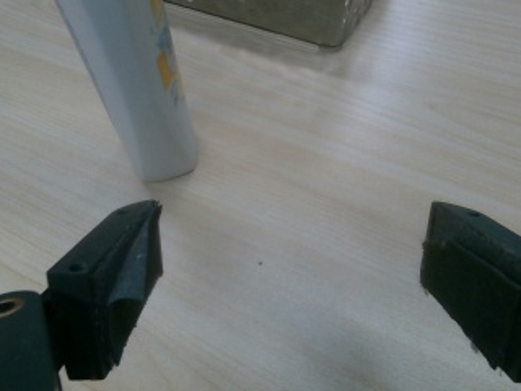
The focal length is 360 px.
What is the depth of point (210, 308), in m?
0.141
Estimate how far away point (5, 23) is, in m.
0.263
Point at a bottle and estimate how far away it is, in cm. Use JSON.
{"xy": [118, 28], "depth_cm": 10.9}
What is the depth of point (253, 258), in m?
0.153
